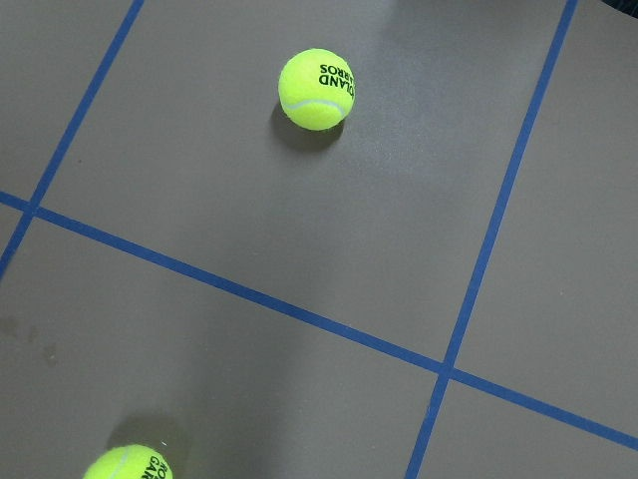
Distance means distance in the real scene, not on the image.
Pixel (95, 254) to pixel (369, 216), how far?
25.1cm.
Find the depth of pixel (496, 160).
44.0cm.
Estimate the distance that separates pixel (81, 251) and pixel (496, 160).
39.5cm.
From the camera, how far is pixel (522, 387)?
40.8cm.
